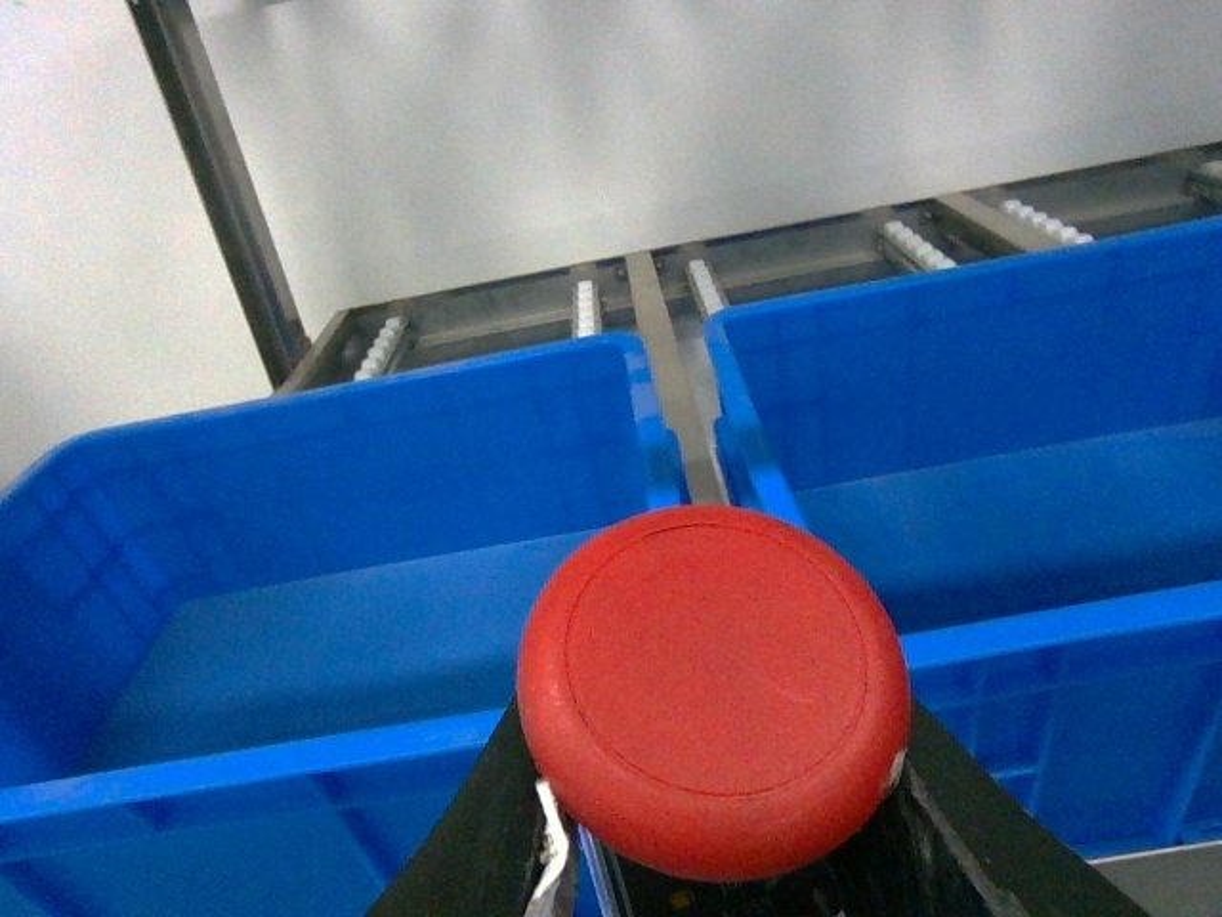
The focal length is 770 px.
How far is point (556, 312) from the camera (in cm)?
113.6
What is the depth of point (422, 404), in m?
0.543
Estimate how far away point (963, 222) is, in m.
1.026
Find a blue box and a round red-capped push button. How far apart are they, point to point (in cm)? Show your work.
Blue box: pixel (264, 606), depth ≈ 59.8 cm
Round red-capped push button: pixel (715, 698), depth ≈ 6.6 cm
Gap in the image plane ≈ 30.2 cm
Depth gap = 59.8 - 6.6 = 53.2 cm
Total distance = √(gap in the image plane² + depth gap²) = √(30.2² + 53.2²) = 61.2 cm
